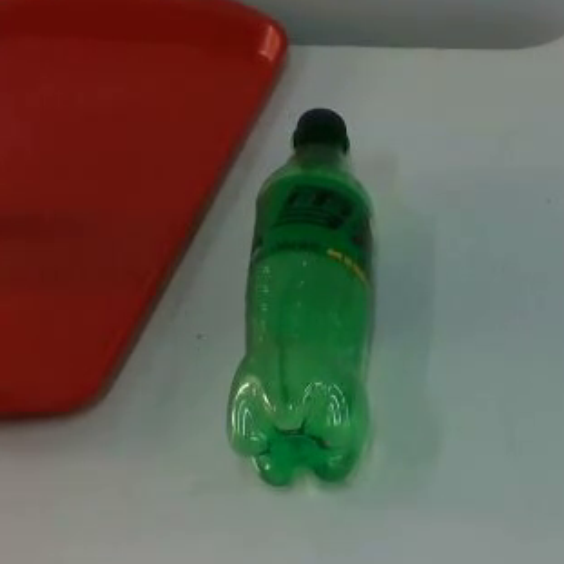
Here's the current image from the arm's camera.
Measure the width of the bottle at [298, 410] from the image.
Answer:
57 mm wide.
